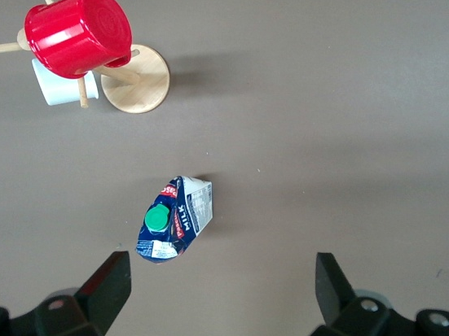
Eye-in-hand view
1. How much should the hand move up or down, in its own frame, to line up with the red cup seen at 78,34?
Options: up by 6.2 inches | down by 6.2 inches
up by 6.2 inches
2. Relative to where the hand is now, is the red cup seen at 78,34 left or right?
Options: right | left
left
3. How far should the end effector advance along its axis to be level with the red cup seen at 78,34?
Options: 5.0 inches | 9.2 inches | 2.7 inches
5.0 inches
